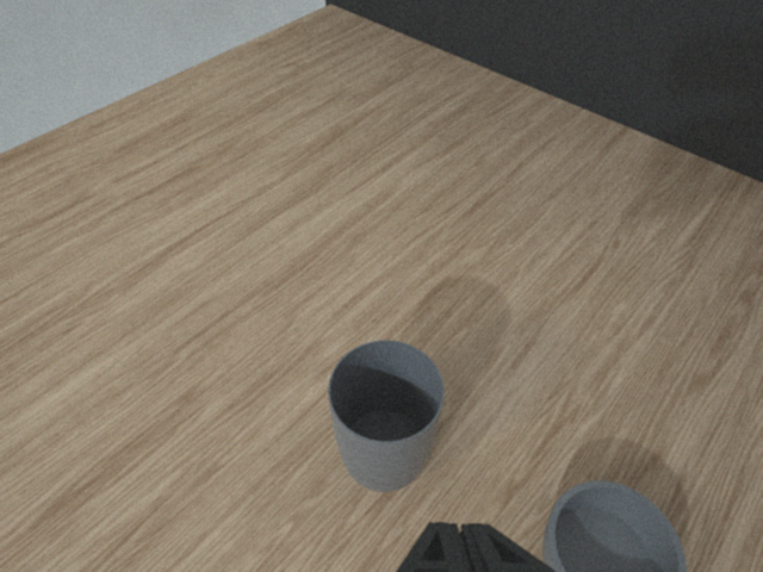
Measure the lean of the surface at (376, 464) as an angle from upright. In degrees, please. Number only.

1

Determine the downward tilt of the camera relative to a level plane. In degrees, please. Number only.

50

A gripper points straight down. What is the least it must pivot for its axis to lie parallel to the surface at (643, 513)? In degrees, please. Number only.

5

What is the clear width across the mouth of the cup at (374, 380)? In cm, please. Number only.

6.9

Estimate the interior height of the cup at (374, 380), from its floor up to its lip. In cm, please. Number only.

8.9

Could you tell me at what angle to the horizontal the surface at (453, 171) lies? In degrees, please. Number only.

0

